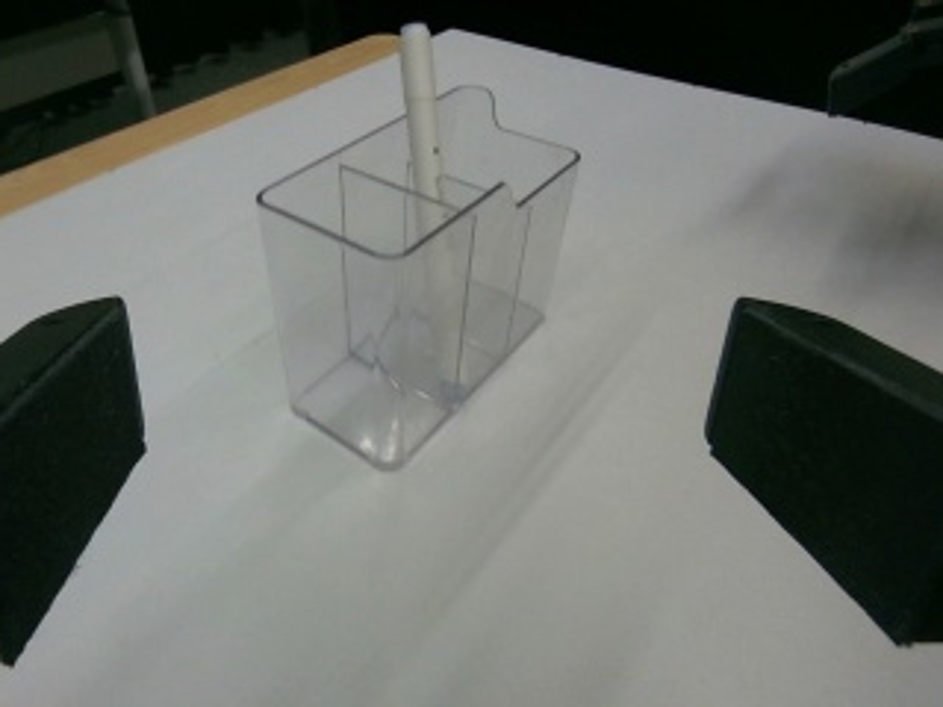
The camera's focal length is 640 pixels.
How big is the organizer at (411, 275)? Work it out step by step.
True size ≈ 14.5 cm
Opposite edges: (286, 376), (517, 137)
Size in the image = sqrt((517 - 286)^2 + (376 - 137)^2) = 332 px
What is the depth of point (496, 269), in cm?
24.5
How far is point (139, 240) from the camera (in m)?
0.39
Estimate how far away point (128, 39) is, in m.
1.69
